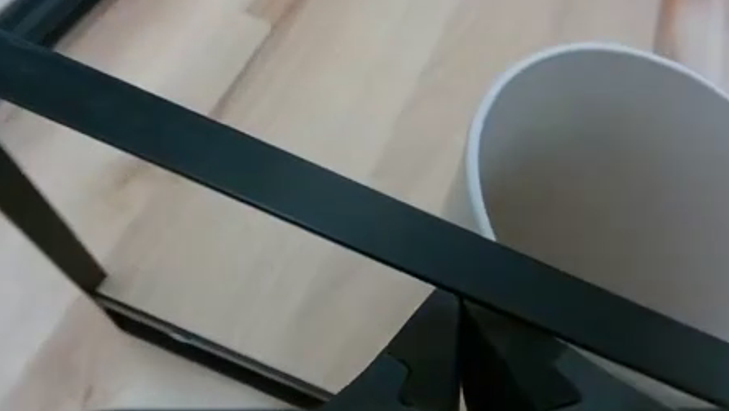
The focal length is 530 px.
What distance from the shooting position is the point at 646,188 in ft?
0.490

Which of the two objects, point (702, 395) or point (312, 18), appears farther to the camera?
point (312, 18)

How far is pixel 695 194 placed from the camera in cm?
13.9

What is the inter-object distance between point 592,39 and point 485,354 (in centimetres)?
28.8

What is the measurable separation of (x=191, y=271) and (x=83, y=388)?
0.242ft

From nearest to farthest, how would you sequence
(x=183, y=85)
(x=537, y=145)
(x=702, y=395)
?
1. (x=702, y=395)
2. (x=537, y=145)
3. (x=183, y=85)

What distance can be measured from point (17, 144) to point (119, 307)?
0.423 feet

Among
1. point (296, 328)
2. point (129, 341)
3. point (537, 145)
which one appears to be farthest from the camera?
point (129, 341)

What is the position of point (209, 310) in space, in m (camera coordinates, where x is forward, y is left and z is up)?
(0.207, 0.059, -0.040)

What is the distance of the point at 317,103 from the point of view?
0.263 meters

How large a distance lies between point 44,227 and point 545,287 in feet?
0.459

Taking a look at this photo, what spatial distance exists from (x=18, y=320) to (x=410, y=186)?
181 millimetres

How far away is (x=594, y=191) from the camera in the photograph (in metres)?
0.160

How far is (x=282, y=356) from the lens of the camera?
20.2 cm

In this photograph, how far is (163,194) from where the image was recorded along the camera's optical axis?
0.910 ft

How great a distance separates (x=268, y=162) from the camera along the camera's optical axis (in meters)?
0.084

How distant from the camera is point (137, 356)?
0.239 meters

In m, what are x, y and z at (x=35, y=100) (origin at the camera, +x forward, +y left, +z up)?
(0.084, 0.050, 0.016)

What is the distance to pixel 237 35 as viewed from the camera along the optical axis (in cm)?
33.5

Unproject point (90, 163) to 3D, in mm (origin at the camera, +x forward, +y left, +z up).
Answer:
(279, 138, 21)

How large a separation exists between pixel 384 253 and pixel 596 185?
0.345ft

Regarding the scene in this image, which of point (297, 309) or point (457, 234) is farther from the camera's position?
point (297, 309)

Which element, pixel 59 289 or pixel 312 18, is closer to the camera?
pixel 59 289
